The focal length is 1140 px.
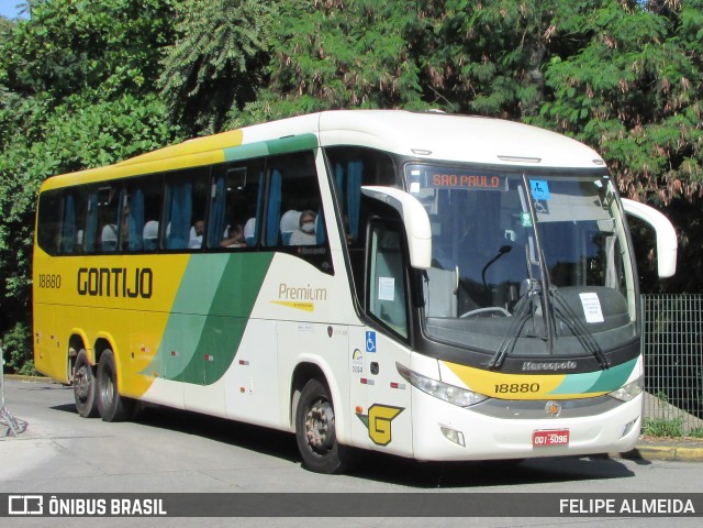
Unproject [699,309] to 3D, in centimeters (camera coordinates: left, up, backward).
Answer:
(-456, -60, -1493)

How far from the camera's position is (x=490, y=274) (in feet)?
34.0

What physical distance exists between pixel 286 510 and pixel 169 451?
434 cm

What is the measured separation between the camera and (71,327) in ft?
60.1

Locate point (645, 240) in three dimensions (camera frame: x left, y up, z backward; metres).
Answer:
(-4.48, 0.36, -17.36)

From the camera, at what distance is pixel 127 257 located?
16297 millimetres

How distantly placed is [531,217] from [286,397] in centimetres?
350

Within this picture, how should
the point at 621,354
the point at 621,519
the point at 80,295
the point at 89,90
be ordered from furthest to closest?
the point at 89,90
the point at 80,295
the point at 621,354
the point at 621,519

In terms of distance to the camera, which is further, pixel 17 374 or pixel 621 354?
pixel 17 374

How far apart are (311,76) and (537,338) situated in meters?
9.77

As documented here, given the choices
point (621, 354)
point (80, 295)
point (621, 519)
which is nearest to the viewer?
point (621, 519)

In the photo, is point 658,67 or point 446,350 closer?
point 446,350

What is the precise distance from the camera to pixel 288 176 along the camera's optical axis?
12.5 m

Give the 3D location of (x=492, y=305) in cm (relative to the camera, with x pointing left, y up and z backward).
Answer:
(-128, -37, -1033)

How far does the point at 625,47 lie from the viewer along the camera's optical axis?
16.3 metres

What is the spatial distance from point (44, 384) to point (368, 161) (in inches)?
846

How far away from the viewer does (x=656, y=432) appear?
48.1 ft

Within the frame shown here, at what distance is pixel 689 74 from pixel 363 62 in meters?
5.30

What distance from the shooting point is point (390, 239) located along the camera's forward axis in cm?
1069

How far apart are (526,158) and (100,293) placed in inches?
331

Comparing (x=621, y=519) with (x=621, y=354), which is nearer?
(x=621, y=519)

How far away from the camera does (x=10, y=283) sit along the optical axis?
102ft

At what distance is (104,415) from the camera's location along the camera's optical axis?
17422 millimetres
